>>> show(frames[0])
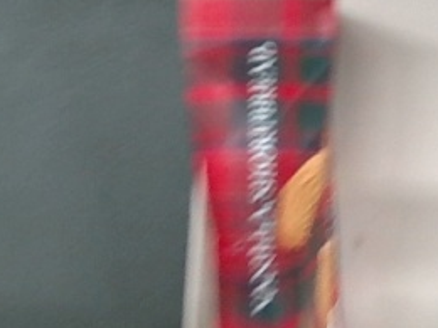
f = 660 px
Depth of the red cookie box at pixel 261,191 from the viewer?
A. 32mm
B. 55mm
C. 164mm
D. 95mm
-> C
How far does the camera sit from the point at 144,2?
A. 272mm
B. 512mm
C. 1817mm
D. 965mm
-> A
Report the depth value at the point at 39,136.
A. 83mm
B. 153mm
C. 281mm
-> C
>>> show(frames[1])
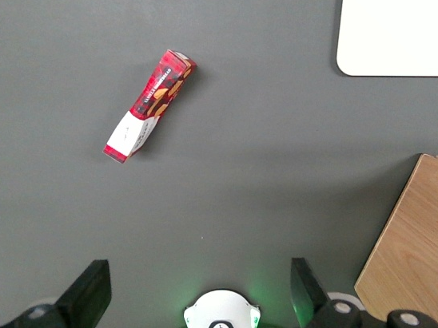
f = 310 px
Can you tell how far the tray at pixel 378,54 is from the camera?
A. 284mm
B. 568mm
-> B
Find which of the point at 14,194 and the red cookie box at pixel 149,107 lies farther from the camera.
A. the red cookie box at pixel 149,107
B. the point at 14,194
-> B
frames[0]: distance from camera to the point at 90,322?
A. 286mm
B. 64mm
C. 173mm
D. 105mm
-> A
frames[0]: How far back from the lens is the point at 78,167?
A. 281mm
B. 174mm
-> A
